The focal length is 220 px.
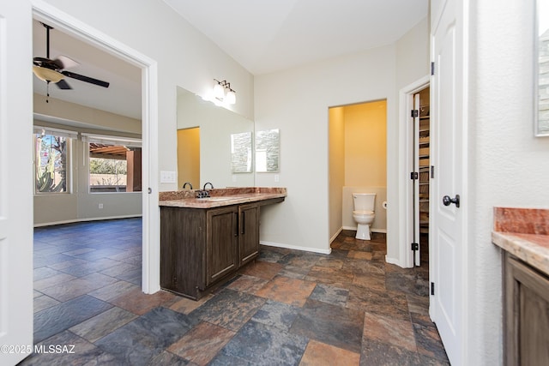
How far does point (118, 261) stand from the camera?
2830mm

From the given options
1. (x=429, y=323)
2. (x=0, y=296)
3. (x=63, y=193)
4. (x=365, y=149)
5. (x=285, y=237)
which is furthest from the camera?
(x=63, y=193)

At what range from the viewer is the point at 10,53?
121 centimetres

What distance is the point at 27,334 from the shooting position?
1264mm

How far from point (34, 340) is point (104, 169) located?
561 cm

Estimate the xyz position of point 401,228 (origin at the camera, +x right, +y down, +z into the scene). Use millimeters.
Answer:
(1524, 544, 2604)

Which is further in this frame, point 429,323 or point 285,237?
point 285,237

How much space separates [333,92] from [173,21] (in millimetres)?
2053

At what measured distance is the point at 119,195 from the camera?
6008 millimetres

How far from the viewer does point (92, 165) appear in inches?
222

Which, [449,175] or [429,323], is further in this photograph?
[429,323]

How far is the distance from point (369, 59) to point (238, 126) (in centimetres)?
200

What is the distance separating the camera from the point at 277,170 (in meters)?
3.39

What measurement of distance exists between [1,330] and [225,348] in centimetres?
119

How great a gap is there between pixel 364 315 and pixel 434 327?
1.47 ft

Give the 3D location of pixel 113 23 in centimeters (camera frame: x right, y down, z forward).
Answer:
(-126, -125, 170)

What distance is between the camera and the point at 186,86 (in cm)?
236

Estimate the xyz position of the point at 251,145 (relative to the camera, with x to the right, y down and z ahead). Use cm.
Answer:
(-37, -61, 352)

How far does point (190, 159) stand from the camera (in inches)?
98.1

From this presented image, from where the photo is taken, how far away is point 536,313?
66cm

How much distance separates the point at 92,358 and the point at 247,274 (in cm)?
137

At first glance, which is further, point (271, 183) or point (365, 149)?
point (365, 149)

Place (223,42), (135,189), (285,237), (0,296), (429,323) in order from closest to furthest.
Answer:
(0,296) < (429,323) < (223,42) < (285,237) < (135,189)
